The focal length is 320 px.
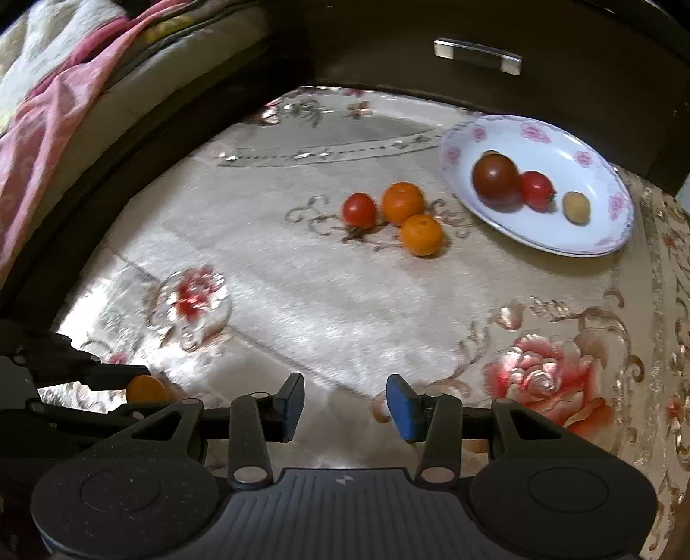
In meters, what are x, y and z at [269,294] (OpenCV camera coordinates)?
(-0.058, -0.007, 0.231)

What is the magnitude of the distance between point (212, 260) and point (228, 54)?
0.30 m

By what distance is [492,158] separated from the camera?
210 millimetres

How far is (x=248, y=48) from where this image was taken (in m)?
0.33

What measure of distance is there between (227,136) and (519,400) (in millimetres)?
401

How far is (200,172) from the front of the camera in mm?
308

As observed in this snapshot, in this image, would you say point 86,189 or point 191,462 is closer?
point 191,462

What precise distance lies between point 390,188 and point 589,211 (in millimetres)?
170

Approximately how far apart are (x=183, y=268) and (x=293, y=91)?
1.001 feet

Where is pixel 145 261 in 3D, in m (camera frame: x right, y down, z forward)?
(-0.193, -0.040, 0.260)

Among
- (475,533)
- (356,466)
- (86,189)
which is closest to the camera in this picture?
(475,533)

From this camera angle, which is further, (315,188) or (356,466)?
(315,188)

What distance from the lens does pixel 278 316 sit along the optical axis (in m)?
0.22

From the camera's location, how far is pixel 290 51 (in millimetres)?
338

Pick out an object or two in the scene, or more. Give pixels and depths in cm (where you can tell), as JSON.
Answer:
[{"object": "metal handle", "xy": [478, 56], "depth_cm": 22.9}, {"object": "red tomato", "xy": [359, 210], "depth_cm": 23.3}, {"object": "pink blanket", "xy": [51, 107]}]

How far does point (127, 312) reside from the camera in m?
0.24

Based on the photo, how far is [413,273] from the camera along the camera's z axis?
8.83 inches

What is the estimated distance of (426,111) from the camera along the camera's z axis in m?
0.31
